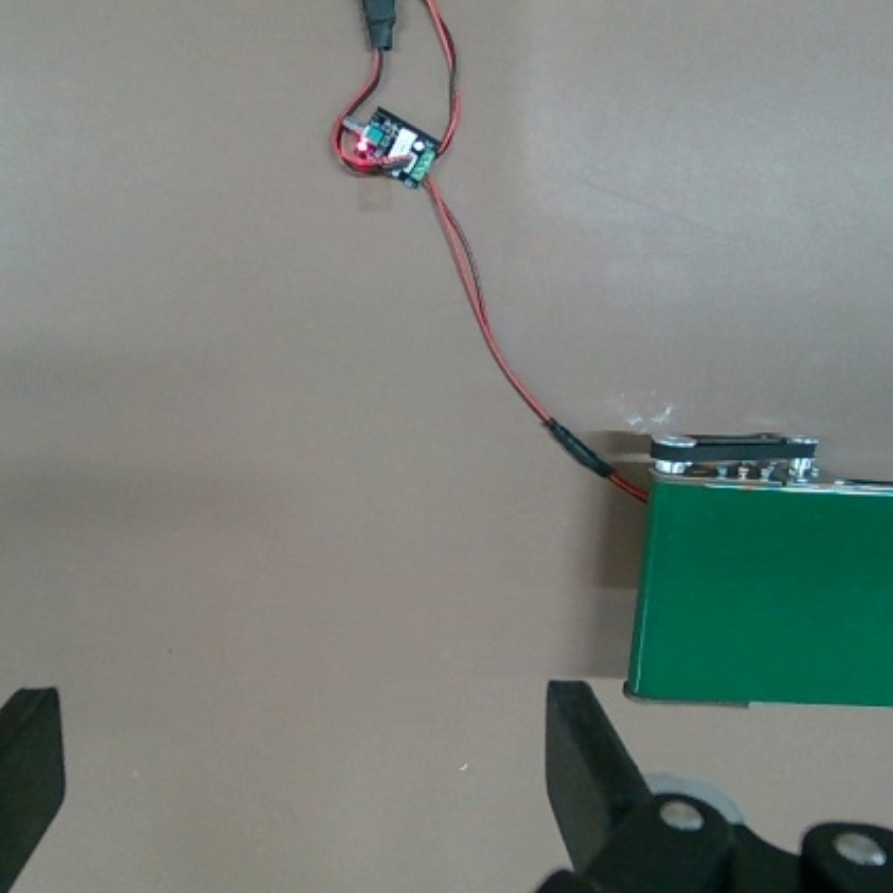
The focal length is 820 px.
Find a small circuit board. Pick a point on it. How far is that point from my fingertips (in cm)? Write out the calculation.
Where the fingertips would meet: at (309, 703), depth: about 16.4 cm
Small circuit board: at (393, 141), depth: about 54.2 cm
Ahead = object depth - fingertip depth = 54.2 - 16.4 = 37.8 cm
Right of the fingertips: about 3.2 cm
Down from the fingertips: about -22.8 cm
Straight-line distance = sqrt(ahead^2 + right^2 + down^2) = sqrt(37.8^2 + 3.2^2 + (-22.8)^2) = 44.3 cm
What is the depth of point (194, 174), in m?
0.55
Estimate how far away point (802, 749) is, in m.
0.63
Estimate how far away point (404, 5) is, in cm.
53.6
